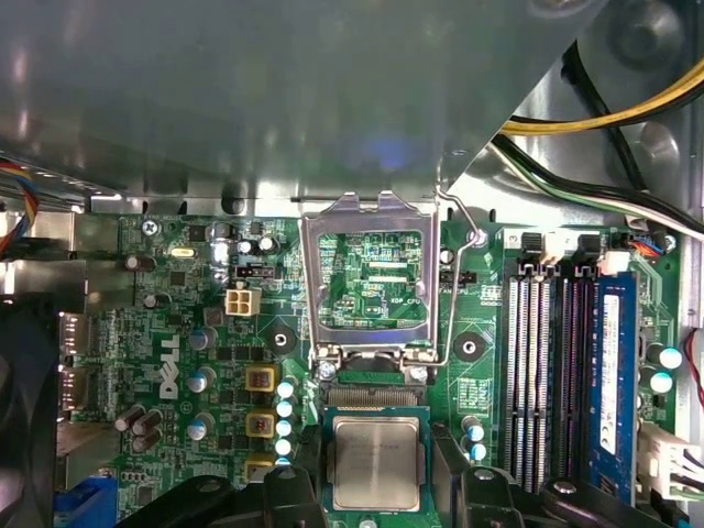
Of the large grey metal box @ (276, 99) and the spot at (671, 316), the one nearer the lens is the large grey metal box @ (276, 99).
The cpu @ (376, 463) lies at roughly 15 centimeters from the camera.
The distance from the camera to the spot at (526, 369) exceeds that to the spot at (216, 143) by 6 centimeters.
